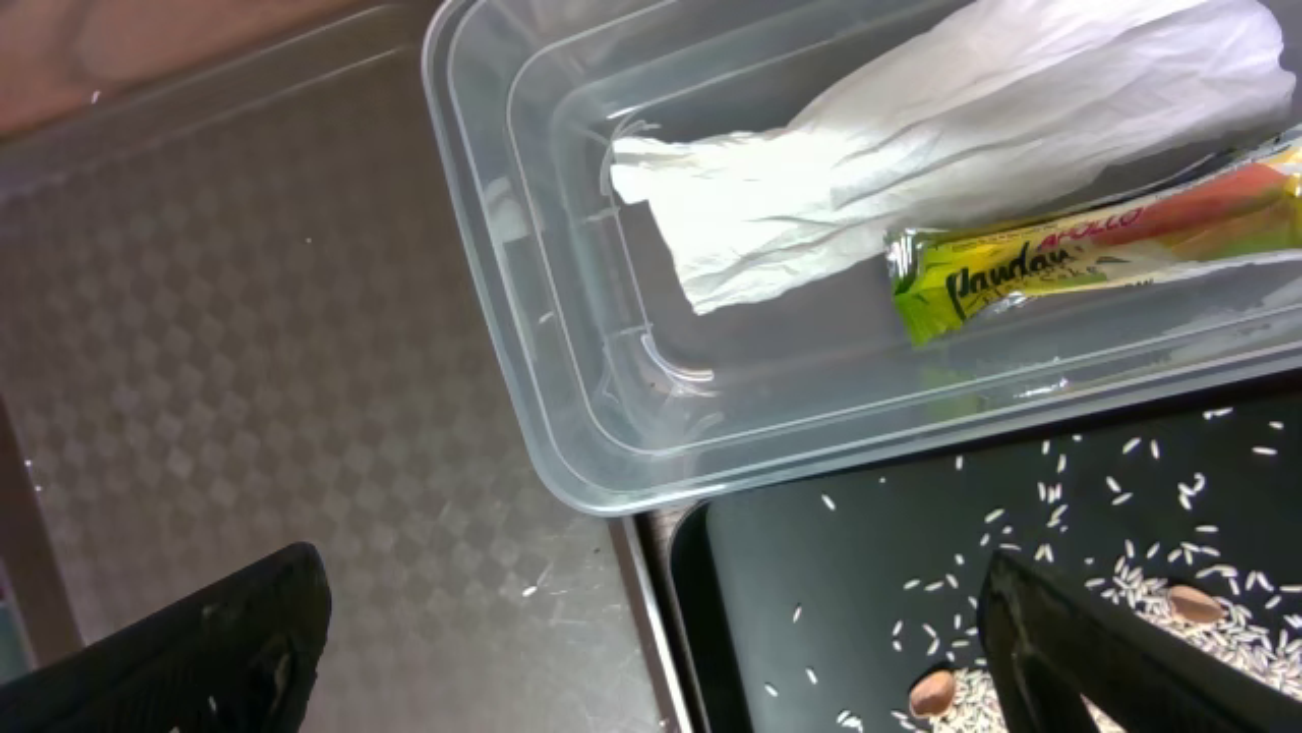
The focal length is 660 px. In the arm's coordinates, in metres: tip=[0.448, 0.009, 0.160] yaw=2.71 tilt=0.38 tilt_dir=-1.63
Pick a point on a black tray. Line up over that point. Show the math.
Black tray: pixel (770, 552)
Going straight down, the gripper lands at: (686, 489)
Gap right in the image ≈ 0.024 m
Gap up in the image ≈ -0.052 m
Image right, in the arm's axes = (cos(yaw), sin(yaw)) = (cos(2.71), sin(2.71)) = (-0.908, 0.418)
Image up, in the arm's axes = (-sin(yaw), cos(yaw)) = (-0.418, -0.908)
Move = gap right · image right + gap up · image up = 0.024 · (-0.908, 0.418) + (-0.052) · (-0.418, -0.908) = (0.000, 0.057) m
New position = tip + move = (0.448, 0.009) + (0.000, 0.057) = (0.448, 0.066) m
Length of the move = √(0.000² + 0.057²) = 0.057 m
Lined up to begin with (within 0.02 m)? 0.057 ≥ 0.02, so no
